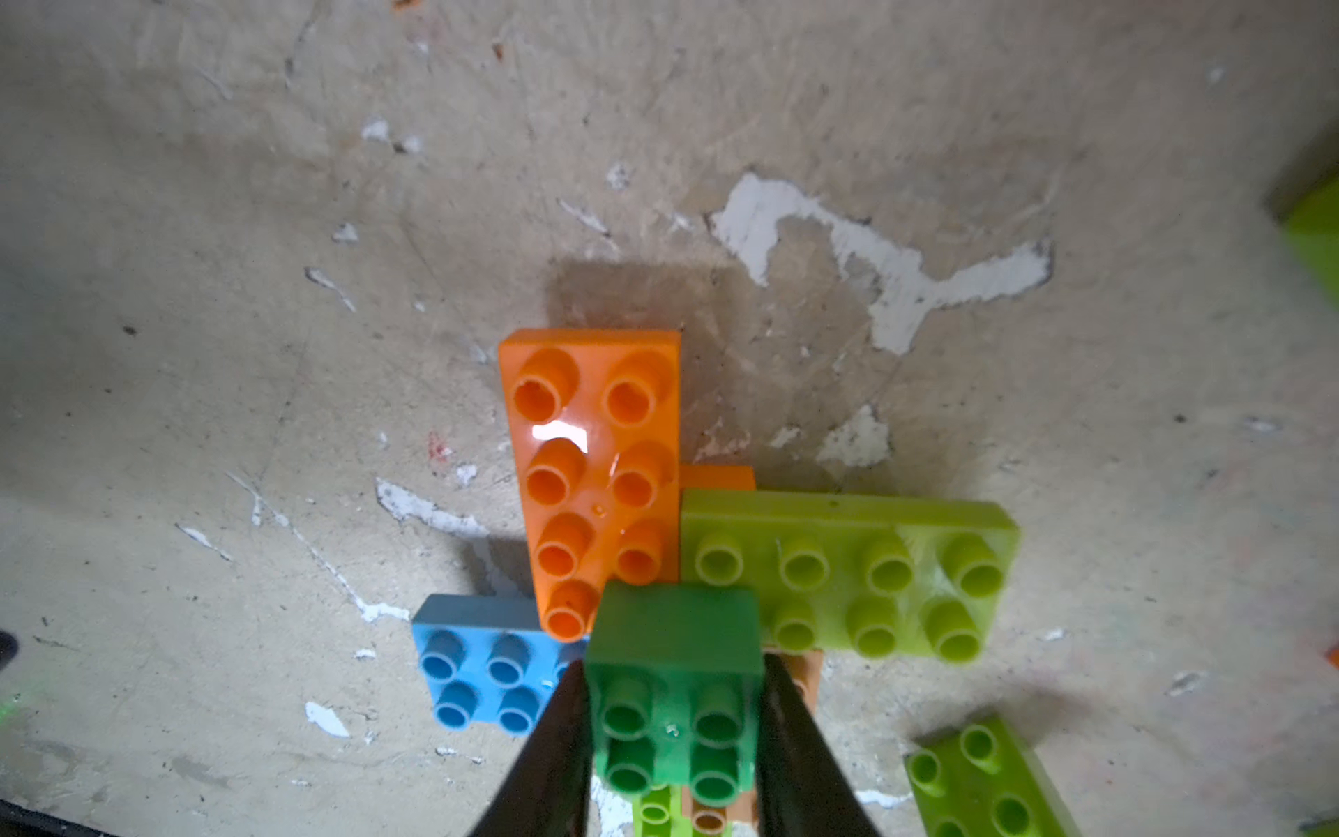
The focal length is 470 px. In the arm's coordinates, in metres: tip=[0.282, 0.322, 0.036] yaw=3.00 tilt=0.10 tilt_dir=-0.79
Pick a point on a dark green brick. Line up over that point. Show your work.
Dark green brick: at (677, 637)
Going straight down, the gripper lands at: (669, 684)
Error right in the image ≈ 0.002 m
Error up in the image ≈ 0.014 m
Image right, in the arm's axes = (cos(yaw), sin(yaw)) = (cos(3.00), sin(3.00)) = (-0.990, 0.141)
Image up, in the arm's axes = (-sin(yaw), cos(yaw)) = (-0.141, -0.990)
Move = error right * image right + error up * image up = 0.002 * (-0.990, 0.141) + 0.014 * (-0.141, -0.990) = (-0.004, -0.014) m
Target = tip + move = (0.282, 0.322) + (-0.004, -0.014) = (0.278, 0.308) m
Distance to move = sqrt((-0.004)^2 + (-0.014)^2) = 0.015 m
Lined up before moving (within 0.02 m)? 0.015 < 0.02, so yes
